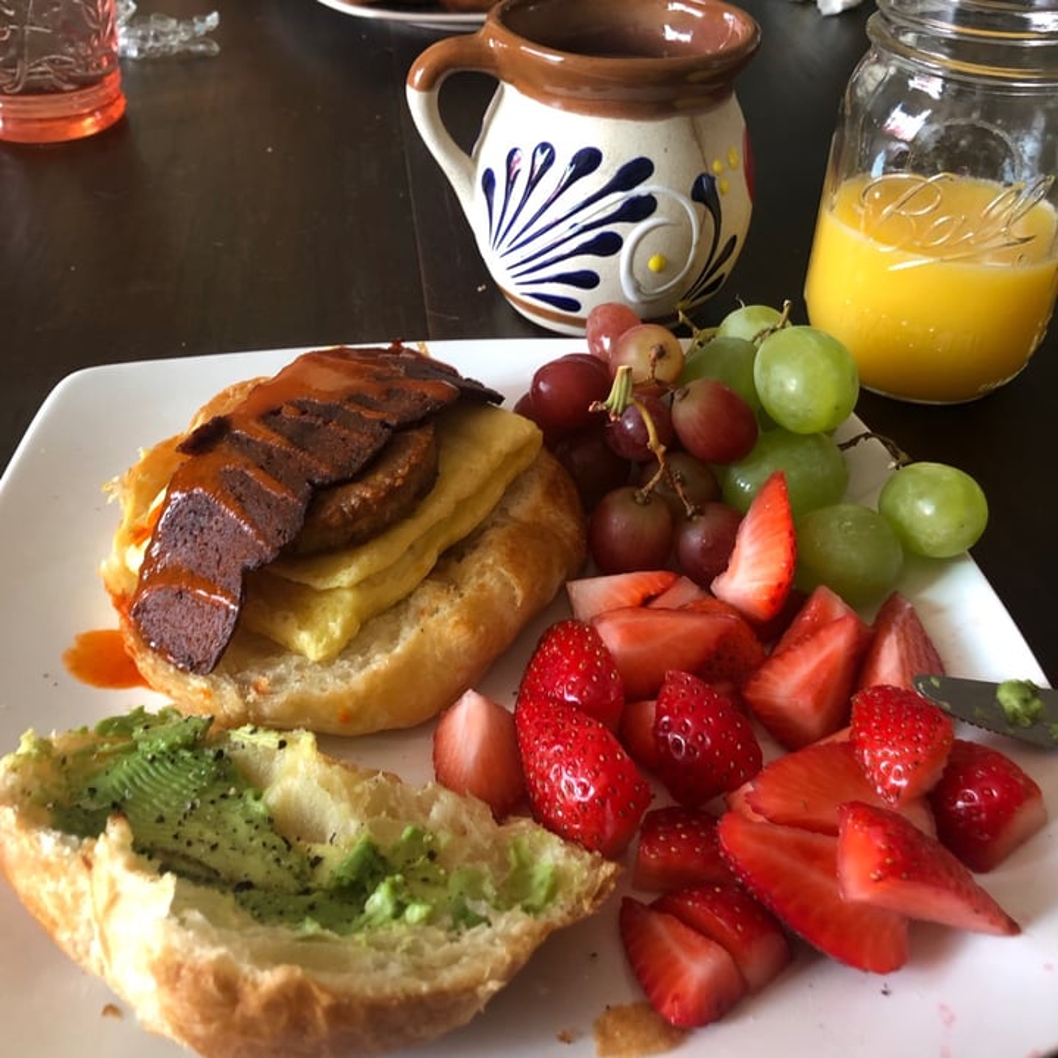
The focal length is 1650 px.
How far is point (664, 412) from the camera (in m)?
0.375
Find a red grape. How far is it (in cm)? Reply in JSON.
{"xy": [629, 531], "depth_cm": 36.4}
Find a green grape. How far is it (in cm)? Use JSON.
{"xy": [798, 466], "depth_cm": 37.3}
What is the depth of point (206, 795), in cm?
30.2
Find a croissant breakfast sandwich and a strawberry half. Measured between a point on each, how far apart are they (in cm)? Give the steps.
Croissant breakfast sandwich: at (340, 544), depth ≈ 33.9 cm
Strawberry half: at (817, 789), depth ≈ 30.5 cm
Offset in the image plane ≈ 10.3 cm
Depth offset = 33.9 - 30.5 = 3.4 cm
Straight-line distance = sqrt(offset in the image plane^2 + depth offset^2) = sqrt(10.3^2 + 3.4^2) = 10.8 cm
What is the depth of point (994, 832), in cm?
30.4
